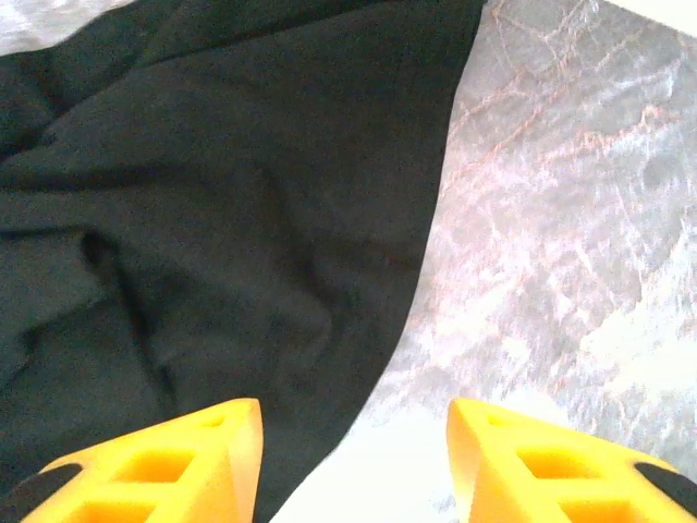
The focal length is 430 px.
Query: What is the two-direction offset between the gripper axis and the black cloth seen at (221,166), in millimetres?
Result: Left: 52 mm / up: 32 mm
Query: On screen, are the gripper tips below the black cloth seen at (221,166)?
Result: Yes
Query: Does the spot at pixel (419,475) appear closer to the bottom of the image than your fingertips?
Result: Yes
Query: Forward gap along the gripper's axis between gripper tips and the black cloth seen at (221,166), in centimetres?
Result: 9.6 cm
